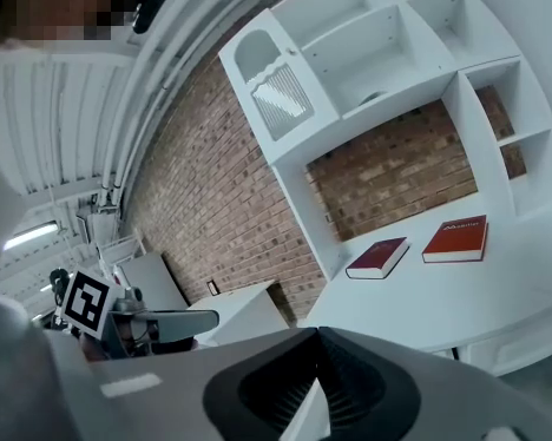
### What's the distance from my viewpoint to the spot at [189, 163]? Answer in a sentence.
The distance from the camera to the spot at [189, 163] is 143.3 cm.

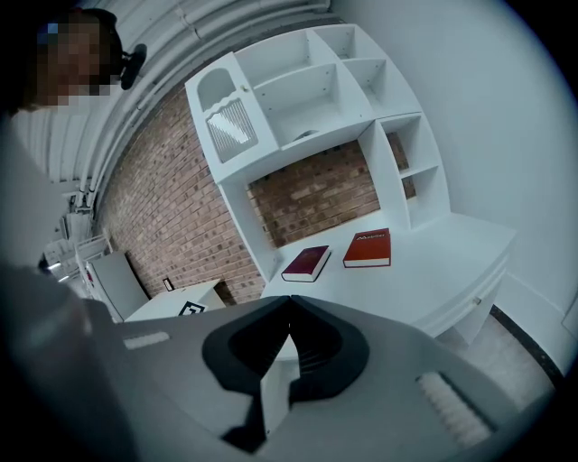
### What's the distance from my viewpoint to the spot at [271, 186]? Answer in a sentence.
The distance from the camera to the spot at [271, 186] is 79.5 cm.

